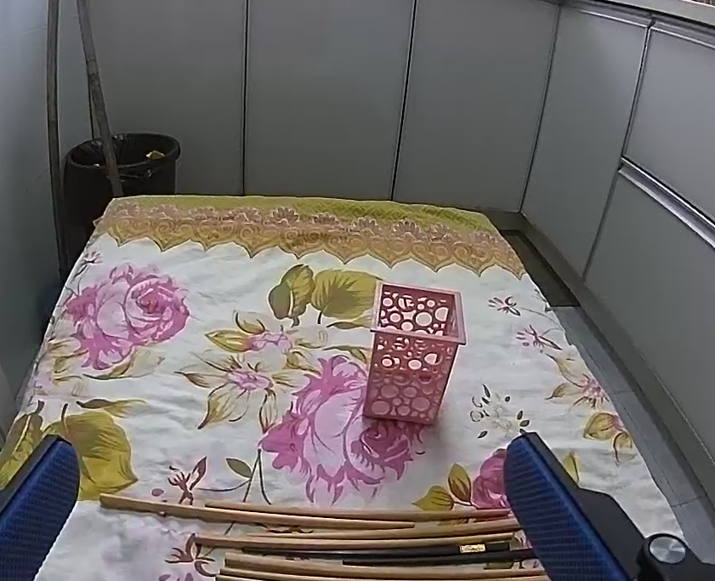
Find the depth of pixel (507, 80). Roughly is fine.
About 129 centimetres
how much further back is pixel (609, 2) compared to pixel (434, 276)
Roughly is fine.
About 29 centimetres
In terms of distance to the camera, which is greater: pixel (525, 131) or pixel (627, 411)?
Pixel (525, 131)
